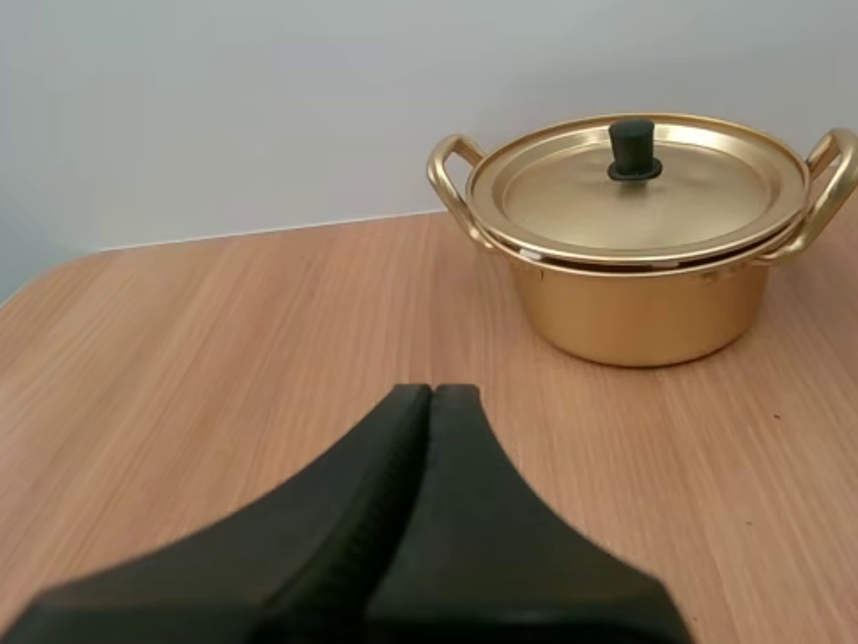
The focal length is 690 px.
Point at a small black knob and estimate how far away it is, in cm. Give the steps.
Position in the image: (634, 151)
Opposite edges: (635, 119), (635, 181)
Size in pixels = 181 - 119 = 62 px
True size ≈ 3.0 cm
Depth = focal length * true size / size in pixels = 690 * 3.0 / 62 = 33.4 cm
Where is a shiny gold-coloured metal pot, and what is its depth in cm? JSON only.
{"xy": [639, 312], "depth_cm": 30.2}
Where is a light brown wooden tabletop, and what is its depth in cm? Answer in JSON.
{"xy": [197, 349], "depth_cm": 38.7}
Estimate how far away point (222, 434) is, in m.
0.325
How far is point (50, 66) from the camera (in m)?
0.439
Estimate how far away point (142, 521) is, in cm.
28.6
